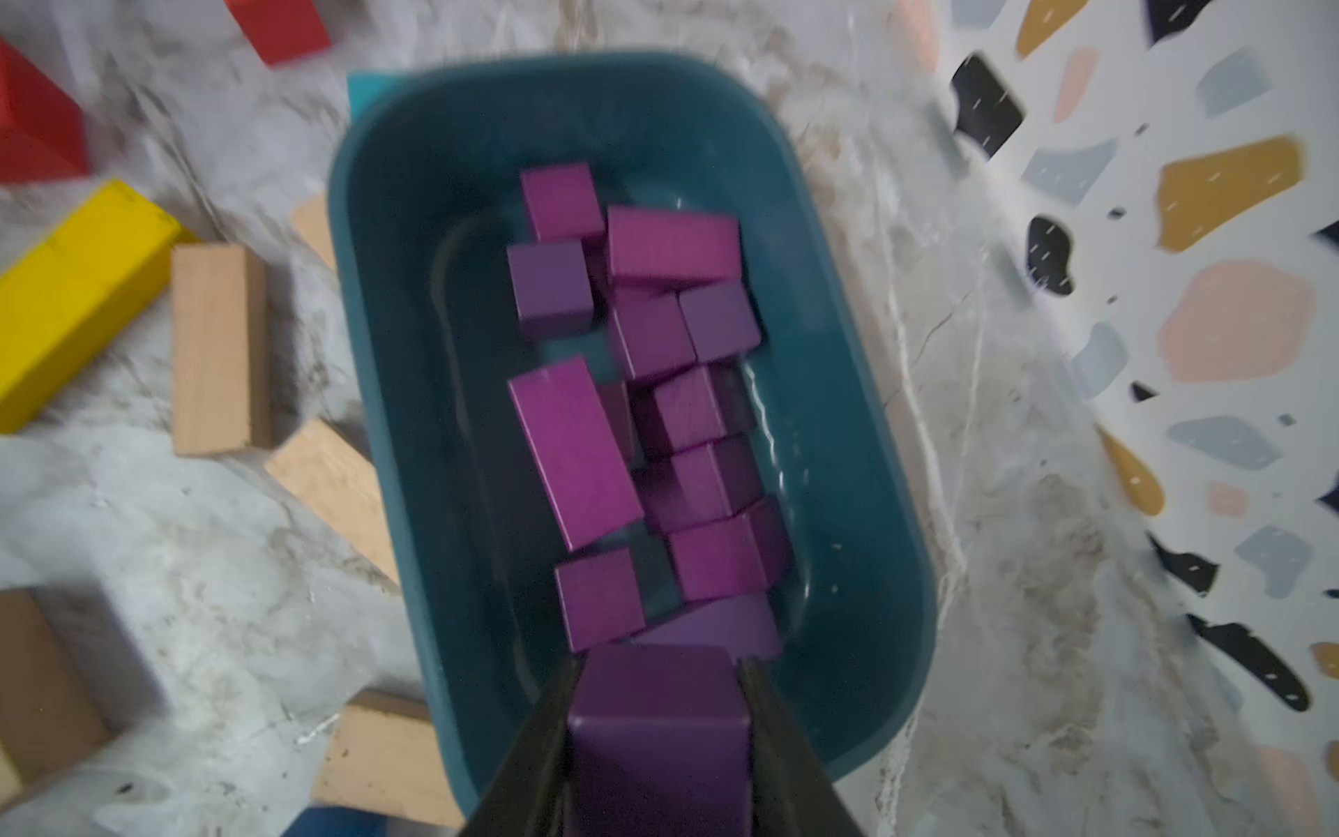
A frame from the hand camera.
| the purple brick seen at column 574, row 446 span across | 2.9 centimeters |
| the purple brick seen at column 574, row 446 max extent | 5.9 centimeters |
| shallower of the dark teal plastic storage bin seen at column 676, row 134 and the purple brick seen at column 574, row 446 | The purple brick |
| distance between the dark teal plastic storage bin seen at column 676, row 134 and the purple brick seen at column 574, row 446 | 13.6 centimeters |
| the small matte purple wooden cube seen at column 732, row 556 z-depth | 19.8 centimeters |
